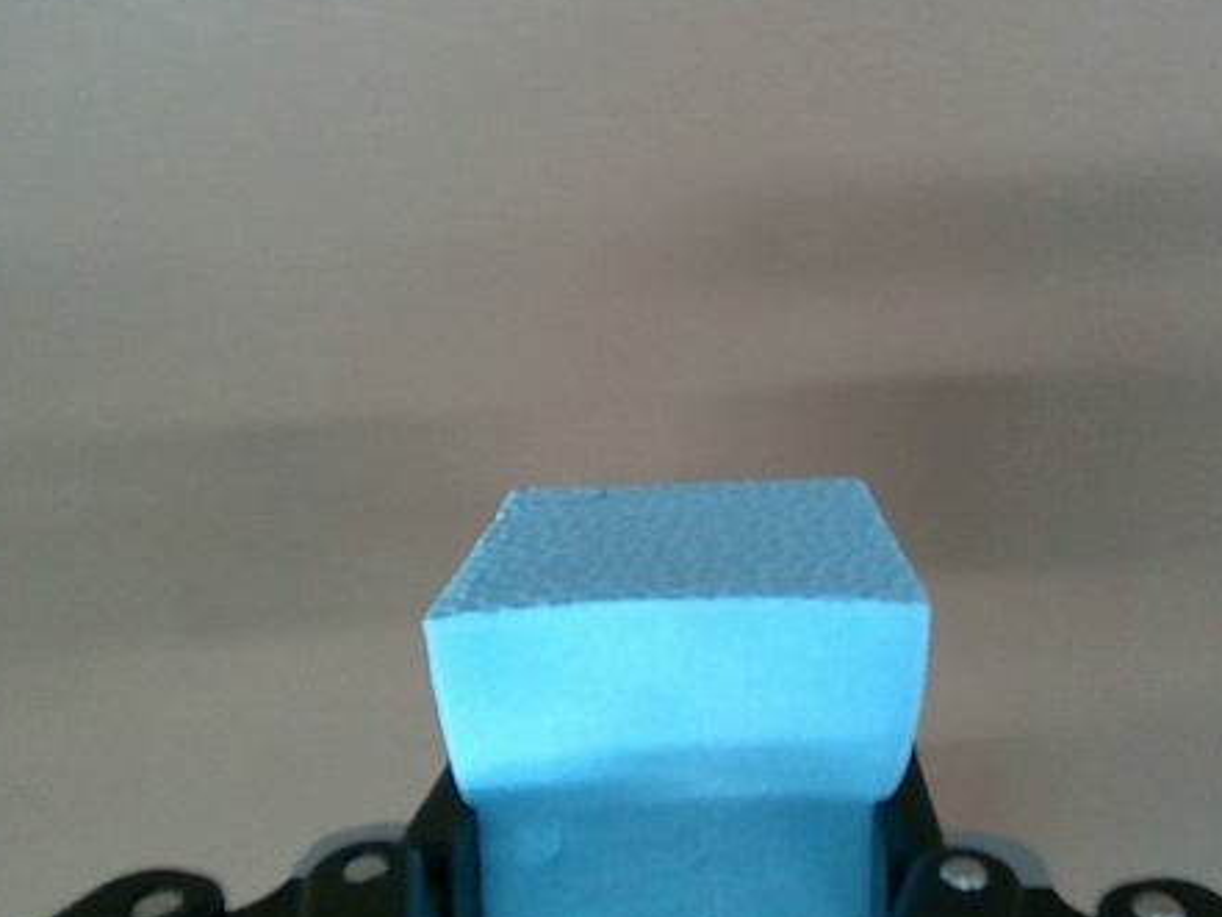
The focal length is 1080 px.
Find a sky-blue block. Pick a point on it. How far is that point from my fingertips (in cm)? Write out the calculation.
Where the fingertips would meet: pixel (698, 774), depth ~ 16.4 cm
Sky-blue block: pixel (680, 669), depth ~ 13.2 cm
Ahead = object depth - fingertip depth = 13.2 - 16.4 = -3.2 cm
Right of the fingertips ~ 0.0 cm
Down from the fingertips ~ -2.5 cm
Distance = sqrt(ahead**2 + right**2 + down**2) = sqrt((-3.2)**2 + 0.0**2 + (-2.5)**2) = 4.1 cm
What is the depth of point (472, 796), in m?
0.13
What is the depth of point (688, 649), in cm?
13.3
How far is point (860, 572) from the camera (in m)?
0.14
